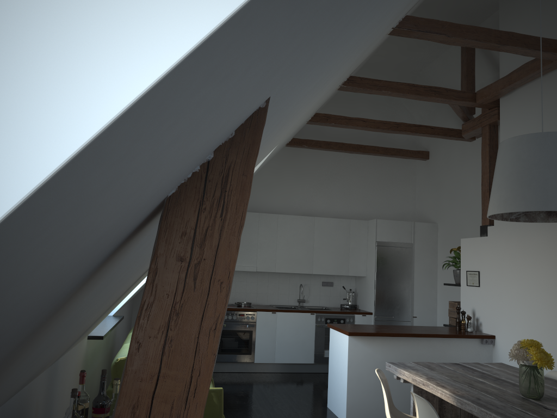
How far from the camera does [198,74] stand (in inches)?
15.9

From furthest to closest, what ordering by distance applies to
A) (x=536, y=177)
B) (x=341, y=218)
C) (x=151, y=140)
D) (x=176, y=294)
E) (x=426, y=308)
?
(x=341, y=218) > (x=426, y=308) > (x=536, y=177) > (x=176, y=294) > (x=151, y=140)

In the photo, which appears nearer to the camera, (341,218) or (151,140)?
(151,140)

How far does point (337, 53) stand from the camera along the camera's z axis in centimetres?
143

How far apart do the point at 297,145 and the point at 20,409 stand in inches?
242

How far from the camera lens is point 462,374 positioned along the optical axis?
3.73m

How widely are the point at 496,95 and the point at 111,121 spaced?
559 centimetres

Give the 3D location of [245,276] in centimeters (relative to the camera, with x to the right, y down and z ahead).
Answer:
(-53, 110, 783)

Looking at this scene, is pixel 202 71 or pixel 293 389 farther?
pixel 293 389

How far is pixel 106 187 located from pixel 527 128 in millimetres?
5340

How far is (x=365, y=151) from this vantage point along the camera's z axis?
26.3ft

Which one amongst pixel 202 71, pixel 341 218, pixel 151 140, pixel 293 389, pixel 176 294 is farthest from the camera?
pixel 341 218

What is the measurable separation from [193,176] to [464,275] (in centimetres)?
562

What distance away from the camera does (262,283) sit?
7.87 m

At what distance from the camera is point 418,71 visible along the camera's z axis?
7753mm

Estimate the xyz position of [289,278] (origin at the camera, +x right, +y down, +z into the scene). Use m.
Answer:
(0.18, 1.15, 7.97)

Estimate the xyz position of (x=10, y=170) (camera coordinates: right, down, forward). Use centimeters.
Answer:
(-17, -2, 31)

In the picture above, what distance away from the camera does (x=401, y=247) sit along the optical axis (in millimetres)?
7595

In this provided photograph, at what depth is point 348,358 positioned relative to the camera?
16.2 feet

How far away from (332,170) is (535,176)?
17.7 feet

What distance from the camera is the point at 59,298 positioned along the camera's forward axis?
0.80m

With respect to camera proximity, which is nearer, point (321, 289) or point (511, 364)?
point (511, 364)

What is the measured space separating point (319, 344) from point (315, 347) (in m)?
0.08
